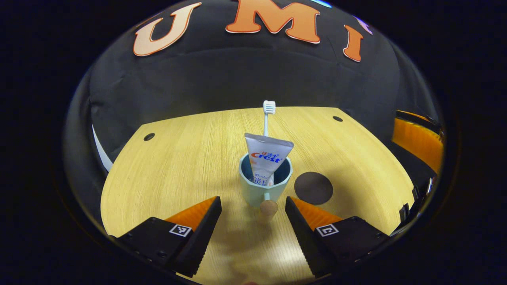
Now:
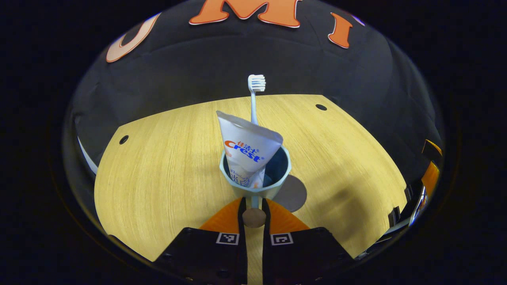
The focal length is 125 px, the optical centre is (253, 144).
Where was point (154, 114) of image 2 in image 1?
[182, 116]
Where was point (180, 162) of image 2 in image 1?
[217, 160]
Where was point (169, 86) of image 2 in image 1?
[202, 90]
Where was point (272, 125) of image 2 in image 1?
[298, 133]
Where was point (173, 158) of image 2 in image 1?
[208, 157]
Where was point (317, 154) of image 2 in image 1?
[337, 157]
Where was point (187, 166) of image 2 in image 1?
[224, 164]
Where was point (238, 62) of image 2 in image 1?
[267, 74]
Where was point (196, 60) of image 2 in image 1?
[230, 69]
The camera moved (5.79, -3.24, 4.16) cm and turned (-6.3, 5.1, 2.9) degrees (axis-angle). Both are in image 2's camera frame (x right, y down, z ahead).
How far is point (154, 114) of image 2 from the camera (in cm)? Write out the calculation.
Match in image 1: (182, 116)
Lens distortion: too large to triangulate
Depth ≈ 41.4 cm
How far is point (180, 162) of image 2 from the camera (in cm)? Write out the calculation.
Match in image 1: (217, 160)
Lens distortion: too large to triangulate
Depth ≈ 27.3 cm
